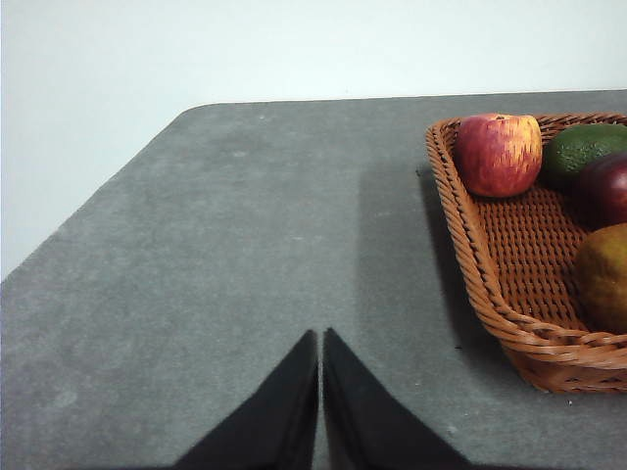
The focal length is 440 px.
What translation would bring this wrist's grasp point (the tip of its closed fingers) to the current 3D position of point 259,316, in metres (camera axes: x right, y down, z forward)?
(-0.042, 0.025, 0.173)

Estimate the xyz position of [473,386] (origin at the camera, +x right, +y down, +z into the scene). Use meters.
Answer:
(0.083, 0.082, 0.243)

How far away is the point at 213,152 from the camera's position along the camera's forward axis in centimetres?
55.1

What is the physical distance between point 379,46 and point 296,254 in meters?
0.435

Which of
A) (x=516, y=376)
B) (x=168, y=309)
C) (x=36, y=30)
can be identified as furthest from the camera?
(x=36, y=30)

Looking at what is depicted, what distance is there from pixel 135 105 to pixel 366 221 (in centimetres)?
52.3

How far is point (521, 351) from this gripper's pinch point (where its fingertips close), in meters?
0.113

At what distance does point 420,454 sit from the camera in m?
0.069

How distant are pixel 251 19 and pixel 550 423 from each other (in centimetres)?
62.9

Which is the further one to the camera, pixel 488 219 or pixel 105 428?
pixel 488 219

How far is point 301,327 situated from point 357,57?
1.658 feet

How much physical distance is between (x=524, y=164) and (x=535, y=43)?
15.44 inches

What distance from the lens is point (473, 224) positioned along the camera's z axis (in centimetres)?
27.4

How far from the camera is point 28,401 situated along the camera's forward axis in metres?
0.248

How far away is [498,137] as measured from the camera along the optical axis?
1.159 feet

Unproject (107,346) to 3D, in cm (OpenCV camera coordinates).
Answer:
(-13.4, 7.0, 28.1)

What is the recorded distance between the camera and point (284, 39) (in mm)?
660

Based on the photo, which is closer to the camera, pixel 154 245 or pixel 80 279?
pixel 80 279

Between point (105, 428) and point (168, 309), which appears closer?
point (105, 428)

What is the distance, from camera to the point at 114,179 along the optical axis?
0.490 metres

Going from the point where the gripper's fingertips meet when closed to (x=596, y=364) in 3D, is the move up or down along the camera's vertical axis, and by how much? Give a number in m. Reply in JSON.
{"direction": "down", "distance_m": 0.024}

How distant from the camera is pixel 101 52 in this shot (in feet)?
2.271

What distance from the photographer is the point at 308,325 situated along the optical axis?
28.7 centimetres

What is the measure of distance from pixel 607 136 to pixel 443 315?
0.699 feet

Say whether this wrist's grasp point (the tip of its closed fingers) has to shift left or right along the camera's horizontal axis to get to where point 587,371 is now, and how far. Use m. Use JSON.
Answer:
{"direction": "right", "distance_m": 0.122}

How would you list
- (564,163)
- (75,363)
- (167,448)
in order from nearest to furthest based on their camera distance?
(167,448)
(75,363)
(564,163)

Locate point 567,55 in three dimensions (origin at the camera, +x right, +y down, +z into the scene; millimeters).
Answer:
(360, -264, 652)
